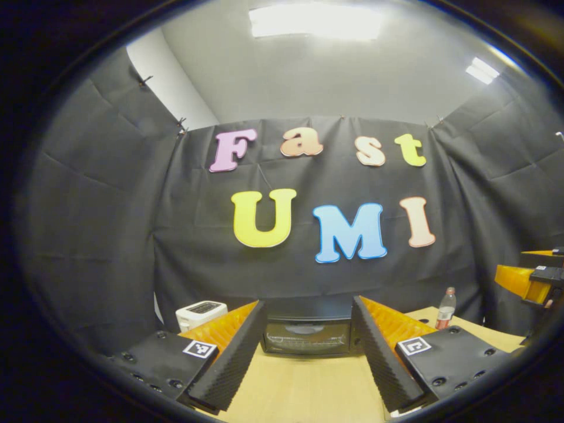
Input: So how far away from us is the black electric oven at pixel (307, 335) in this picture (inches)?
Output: 18.7
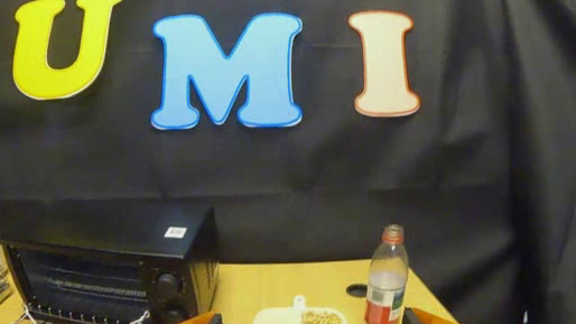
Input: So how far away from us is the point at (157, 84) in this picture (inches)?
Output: 29.5
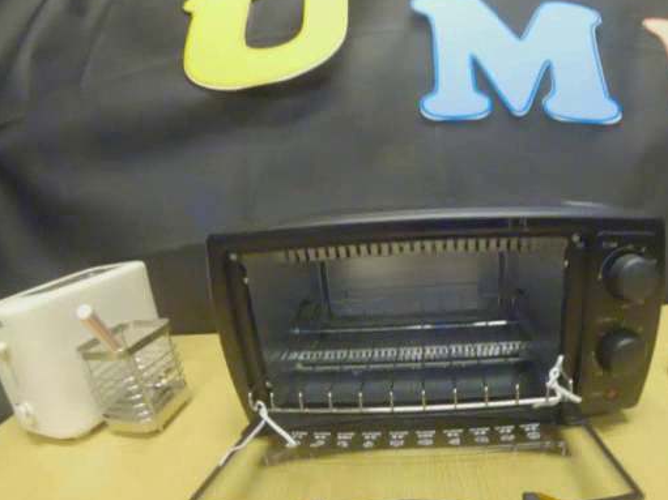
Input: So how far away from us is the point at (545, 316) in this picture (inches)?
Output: 13.4
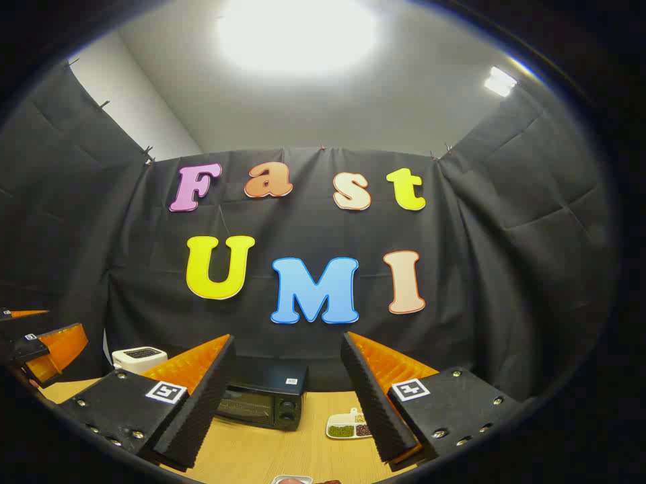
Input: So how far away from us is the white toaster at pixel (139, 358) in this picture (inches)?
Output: 16.2
